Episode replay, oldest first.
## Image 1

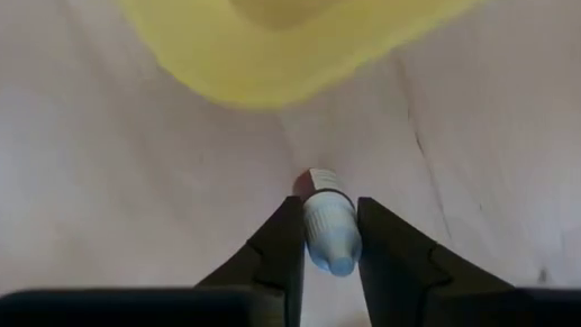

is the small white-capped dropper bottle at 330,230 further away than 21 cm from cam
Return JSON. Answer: {"result": false}
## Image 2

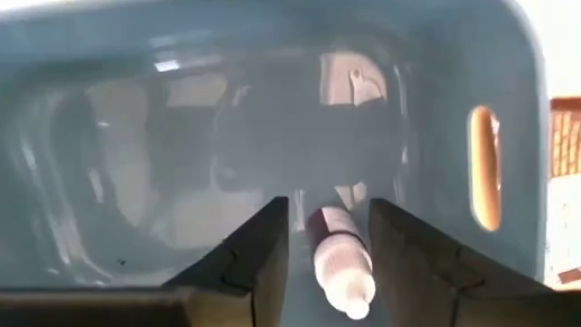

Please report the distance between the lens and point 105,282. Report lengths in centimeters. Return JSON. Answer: {"result_cm": 14.8}
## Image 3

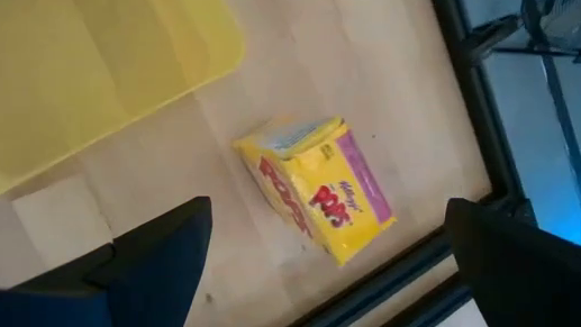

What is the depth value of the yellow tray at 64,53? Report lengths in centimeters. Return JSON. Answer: {"result_cm": 25.0}
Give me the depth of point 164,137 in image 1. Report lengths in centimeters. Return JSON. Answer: {"result_cm": 13.4}
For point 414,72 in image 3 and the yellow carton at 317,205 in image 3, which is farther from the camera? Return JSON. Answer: {"result": "point 414,72 in image 3"}
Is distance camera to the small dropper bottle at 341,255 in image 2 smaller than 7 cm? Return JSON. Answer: {"result": false}
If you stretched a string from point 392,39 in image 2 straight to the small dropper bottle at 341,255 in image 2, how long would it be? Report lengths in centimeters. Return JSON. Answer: {"result_cm": 7.4}
